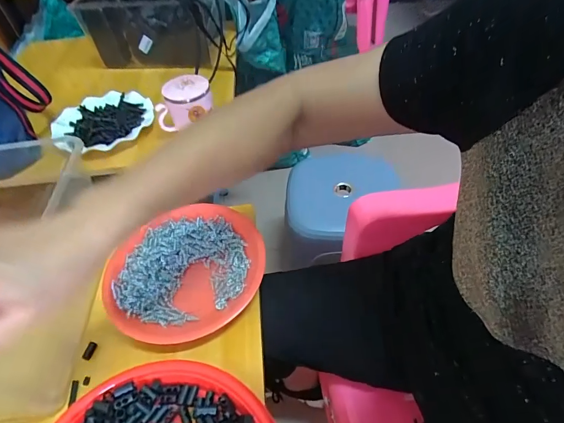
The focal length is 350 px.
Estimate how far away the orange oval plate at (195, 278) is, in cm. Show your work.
Edge pixels: (103, 274), (264, 274)
True size ≈ 20.3 cm
Size in pixels = 264 − 103 = 161 px
Distance from the camera = focal length × true size / size in pixels = 350 × 20.3 / 161 = 44.1 cm
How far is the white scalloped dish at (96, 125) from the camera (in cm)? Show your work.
Edge pixels: (53, 138), (147, 97)
True size ≈ 19.7 cm
Size in pixels = √((147 − 53)² + (138 − 97)²) = 103 px
Distance from the camera = focal length × true size / size in pixels = 350 × 19.7 / 103 = 66.9 cm
